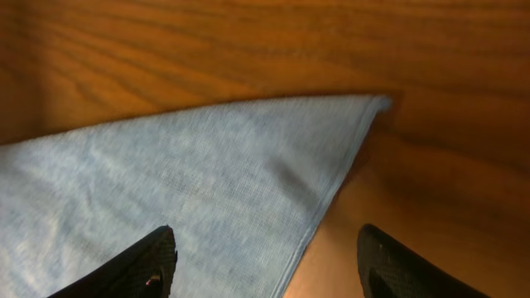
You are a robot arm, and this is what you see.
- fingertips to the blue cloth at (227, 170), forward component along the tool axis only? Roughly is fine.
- 6 cm
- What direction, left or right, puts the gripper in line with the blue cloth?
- left
